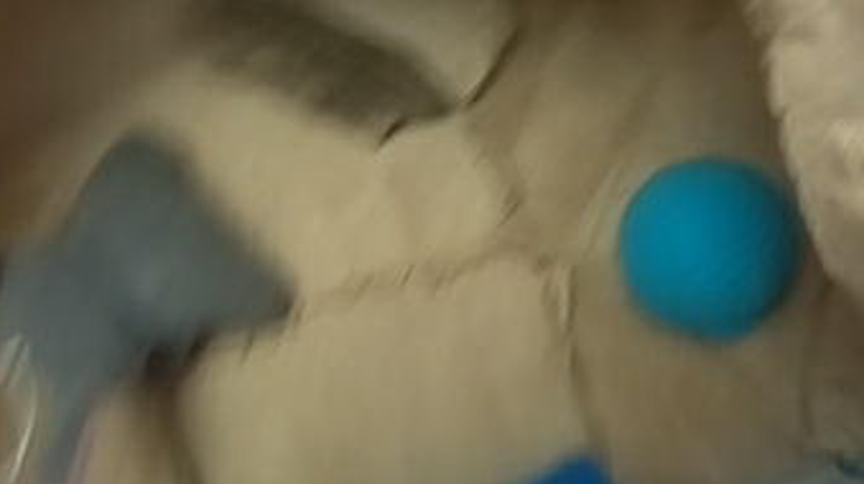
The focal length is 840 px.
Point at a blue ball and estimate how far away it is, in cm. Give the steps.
Position in the image: (709, 248)
Opposite edges: (619, 226), (795, 270)
Size in pixels = √((795 - 619)² + (270 - 226)²) = 181 px
Physical size ≈ 4.2 cm
Depth = focal length · physical size / size in pixels = 840 · 4.2 / 181 = 19.5 cm
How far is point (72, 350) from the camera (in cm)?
17.8
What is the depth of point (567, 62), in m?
0.22
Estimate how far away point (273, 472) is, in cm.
21.8
